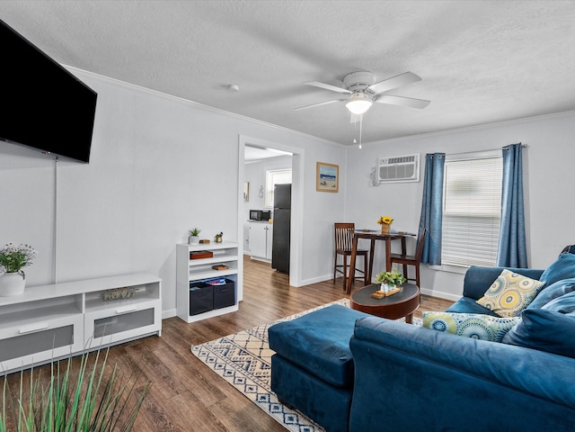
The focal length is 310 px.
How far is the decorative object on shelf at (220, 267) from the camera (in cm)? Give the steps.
Endpoints: (212, 268), (228, 266)
Real size ≈ 19.8 cm
Size in pixels = √((228 - 212)² + (268 - 266)²) = 16 px
Distance from the camera = focal length × real size / size in pixels = 310 × 19.8 / 16 = 383.6 cm
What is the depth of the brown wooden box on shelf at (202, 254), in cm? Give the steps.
Endpoints: (189, 255), (213, 254)
Real size ≈ 26.8 cm
Size in pixels = √((213 - 189)² + (255 - 254)²) = 24 px
Distance from the camera = focal length × real size / size in pixels = 310 × 26.8 / 24 = 346.2 cm
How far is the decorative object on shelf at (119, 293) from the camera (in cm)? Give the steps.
Endpoints: (101, 295), (137, 291)
Real size ≈ 33.5 cm
Size in pixels = √((137 - 101)² + (295 - 291)²) = 36 px
Distance from the camera = focal length × real size / size in pixels = 310 × 33.5 / 36 = 288.5 cm
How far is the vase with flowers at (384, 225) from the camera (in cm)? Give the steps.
Endpoints: (385, 215), (385, 234)
Real size ≈ 27.0 cm
Size in pixels = 234 - 215 = 19 px
Distance from the camera = focal length × real size / size in pixels = 310 × 27.0 / 19 = 440.5 cm
